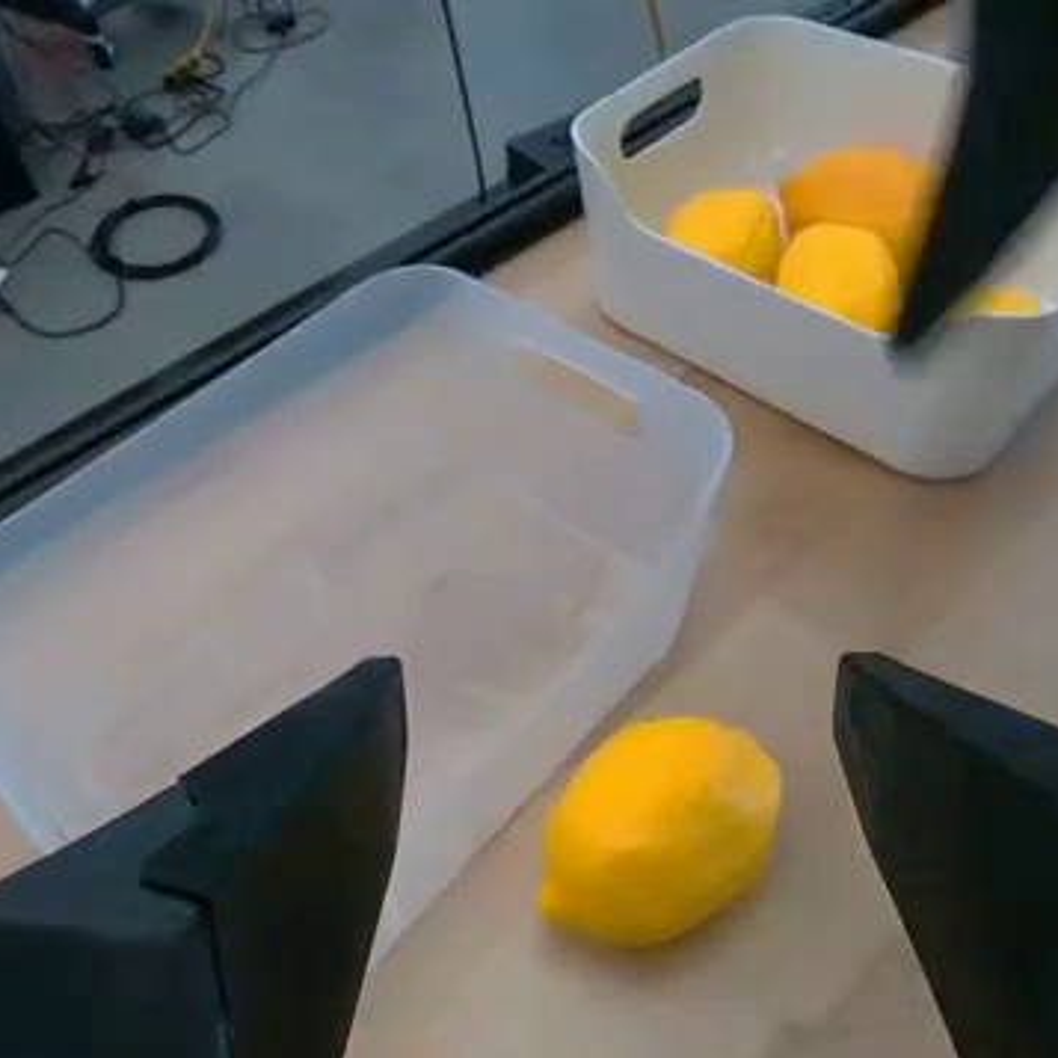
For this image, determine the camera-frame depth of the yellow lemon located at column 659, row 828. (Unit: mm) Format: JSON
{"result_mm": 234}
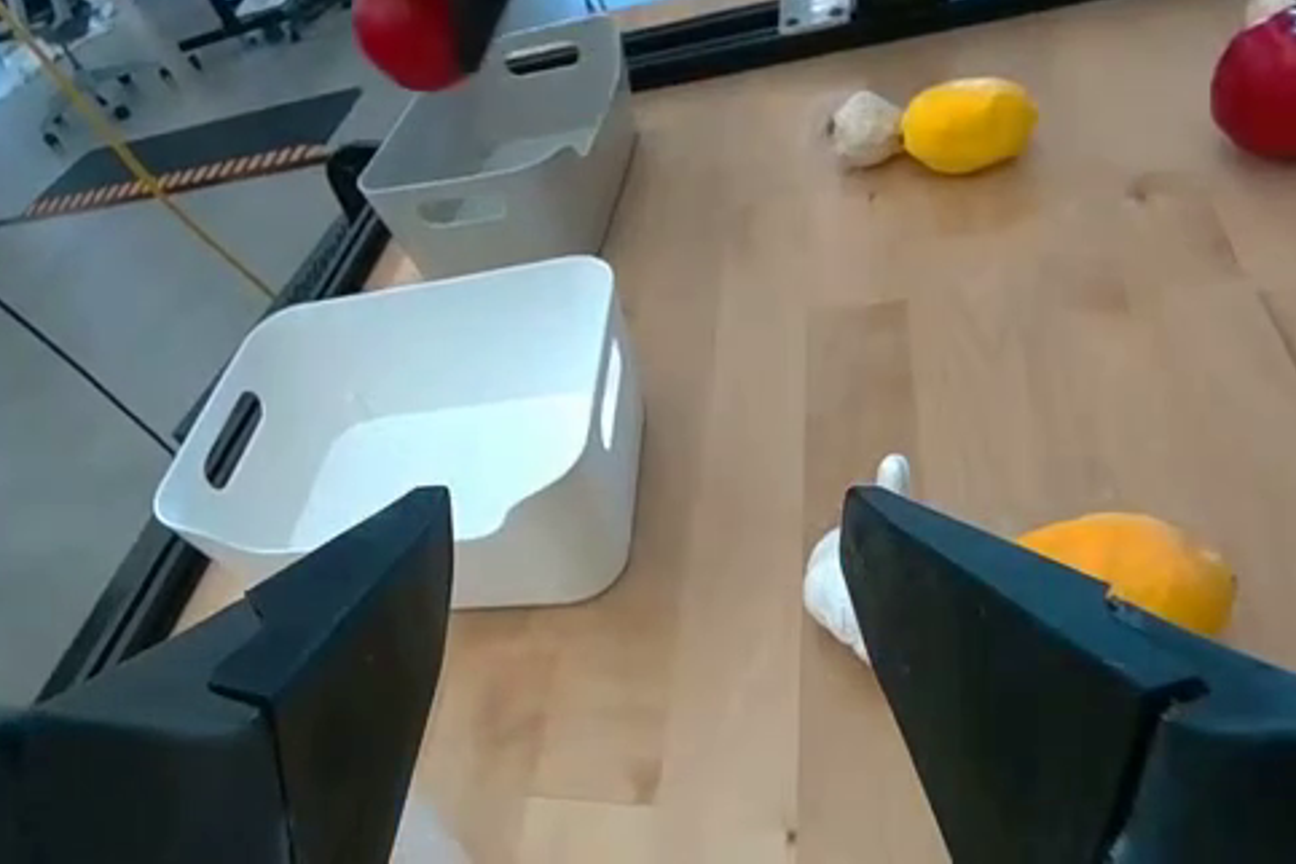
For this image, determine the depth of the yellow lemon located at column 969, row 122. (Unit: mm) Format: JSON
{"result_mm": 457}
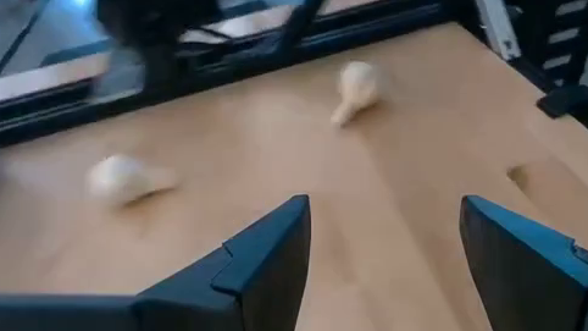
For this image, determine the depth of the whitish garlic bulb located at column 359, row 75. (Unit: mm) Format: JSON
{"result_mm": 375}
